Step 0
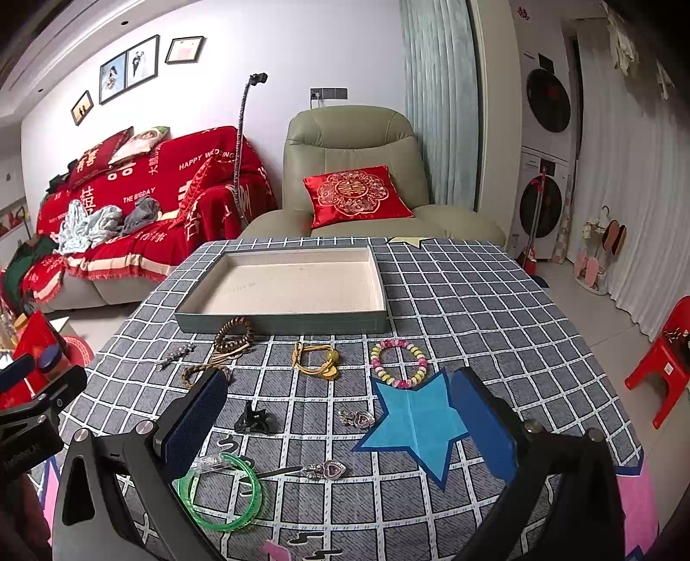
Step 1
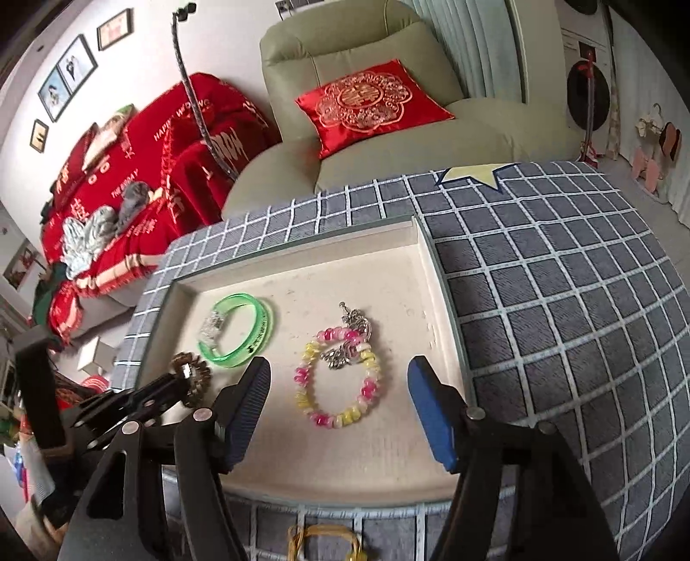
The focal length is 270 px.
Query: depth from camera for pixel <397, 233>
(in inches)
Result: 9.1 in
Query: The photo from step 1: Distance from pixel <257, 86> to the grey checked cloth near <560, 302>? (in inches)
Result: 64.4 in
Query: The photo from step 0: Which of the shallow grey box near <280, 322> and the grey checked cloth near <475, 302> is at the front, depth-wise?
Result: the shallow grey box
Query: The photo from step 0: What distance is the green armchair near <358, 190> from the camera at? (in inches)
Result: 42.2 in
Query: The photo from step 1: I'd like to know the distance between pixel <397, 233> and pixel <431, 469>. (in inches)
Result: 7.5 in
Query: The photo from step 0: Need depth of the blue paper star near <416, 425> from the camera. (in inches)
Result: 8.7 in
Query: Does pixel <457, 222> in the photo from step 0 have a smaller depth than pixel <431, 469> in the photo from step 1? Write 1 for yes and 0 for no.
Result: 0
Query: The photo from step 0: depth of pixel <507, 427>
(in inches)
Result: 2.4 in
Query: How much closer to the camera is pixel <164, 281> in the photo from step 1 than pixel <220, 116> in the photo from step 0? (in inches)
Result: 43.2 in
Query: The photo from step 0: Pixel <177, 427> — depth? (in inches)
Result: 2.6 in
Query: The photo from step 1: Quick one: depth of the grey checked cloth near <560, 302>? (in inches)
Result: 6.2 in
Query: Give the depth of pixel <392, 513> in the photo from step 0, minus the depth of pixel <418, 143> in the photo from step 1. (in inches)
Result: -15.4 in
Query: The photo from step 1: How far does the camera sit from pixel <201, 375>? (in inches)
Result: 7.6 in
